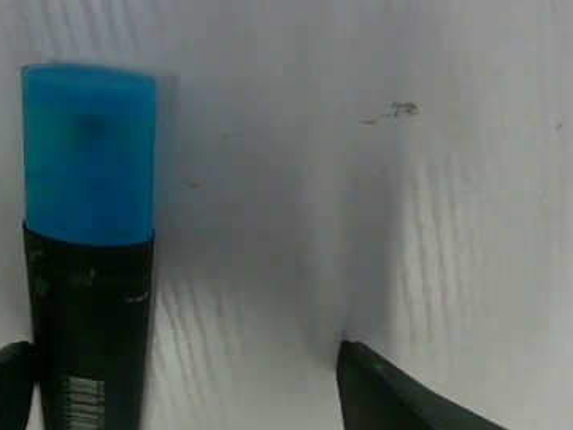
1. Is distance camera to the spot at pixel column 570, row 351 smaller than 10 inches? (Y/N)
Y
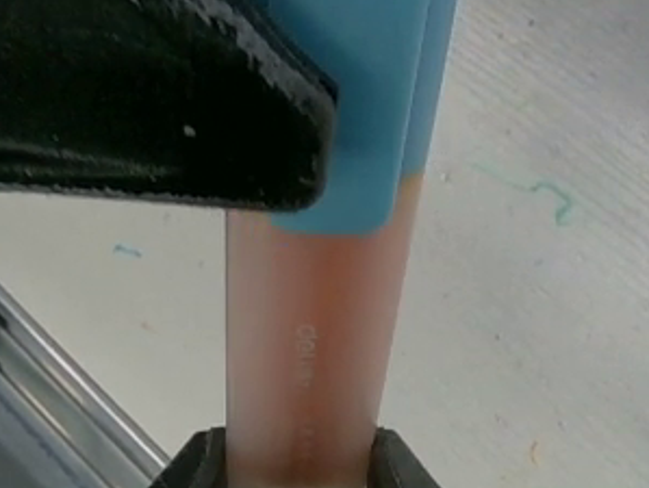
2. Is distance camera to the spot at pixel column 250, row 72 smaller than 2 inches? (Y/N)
N
